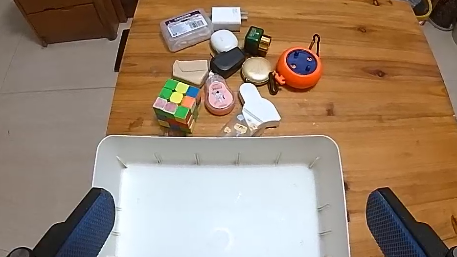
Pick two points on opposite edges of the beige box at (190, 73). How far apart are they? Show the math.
Real size ≈ 6.1 cm
Edge pixels: (171, 73), (208, 73)
Size in the image = 208 − 171 = 37 px
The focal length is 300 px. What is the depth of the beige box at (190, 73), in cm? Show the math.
Distance = focal length × real size / size in the image = 300 × 6.1 / 37 = 49.5 cm
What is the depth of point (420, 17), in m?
1.155
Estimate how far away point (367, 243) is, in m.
0.382
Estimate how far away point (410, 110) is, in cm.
49.2
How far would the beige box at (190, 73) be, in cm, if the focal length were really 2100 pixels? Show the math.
Distance = focal length × real size / size in the image = 2100 × 6.1 / 37 = 346.2 cm
